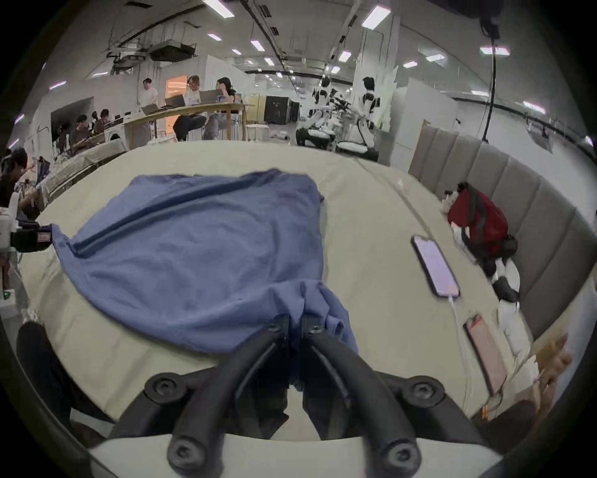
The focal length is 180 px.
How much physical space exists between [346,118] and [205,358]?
3949mm

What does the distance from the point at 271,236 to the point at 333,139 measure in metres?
4.030

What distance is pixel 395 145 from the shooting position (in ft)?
7.833

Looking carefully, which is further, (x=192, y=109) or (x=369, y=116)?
(x=369, y=116)

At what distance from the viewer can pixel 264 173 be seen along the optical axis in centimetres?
44.2

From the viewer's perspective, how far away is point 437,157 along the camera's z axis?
0.657 metres

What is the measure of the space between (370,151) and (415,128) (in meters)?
0.929

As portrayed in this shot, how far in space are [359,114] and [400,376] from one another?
292.9 cm

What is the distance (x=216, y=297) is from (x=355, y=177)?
615mm

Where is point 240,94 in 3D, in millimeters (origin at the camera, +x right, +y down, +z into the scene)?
(-725, -1797, 1647)

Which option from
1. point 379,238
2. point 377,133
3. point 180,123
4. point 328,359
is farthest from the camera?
point 377,133

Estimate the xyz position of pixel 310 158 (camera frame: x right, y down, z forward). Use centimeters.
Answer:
(5.2, -35.8, 73.7)

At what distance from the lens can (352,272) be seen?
0.861ft

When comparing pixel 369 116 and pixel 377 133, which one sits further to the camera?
pixel 377 133

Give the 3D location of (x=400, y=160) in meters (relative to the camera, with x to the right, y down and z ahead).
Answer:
(1.732, -1.337, 2.511)

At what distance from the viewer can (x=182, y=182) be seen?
388 mm

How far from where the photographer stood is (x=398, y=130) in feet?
7.374

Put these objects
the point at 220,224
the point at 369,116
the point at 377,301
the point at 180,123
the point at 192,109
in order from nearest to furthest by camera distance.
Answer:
the point at 377,301
the point at 220,224
the point at 192,109
the point at 180,123
the point at 369,116

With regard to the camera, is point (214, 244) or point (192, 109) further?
point (192, 109)

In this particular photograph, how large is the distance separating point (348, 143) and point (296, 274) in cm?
292.3

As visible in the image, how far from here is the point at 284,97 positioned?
234.84 inches

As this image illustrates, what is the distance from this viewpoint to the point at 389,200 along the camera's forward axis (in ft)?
1.646

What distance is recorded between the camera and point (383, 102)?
238.5 centimetres
